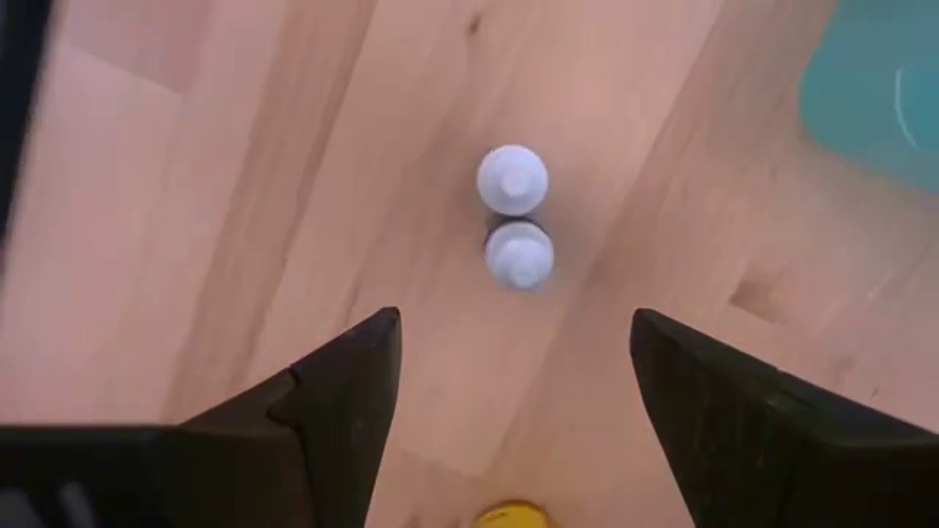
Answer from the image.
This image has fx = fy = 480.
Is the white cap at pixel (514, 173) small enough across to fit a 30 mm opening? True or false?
True.

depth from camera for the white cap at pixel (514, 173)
Approximately 114 mm.

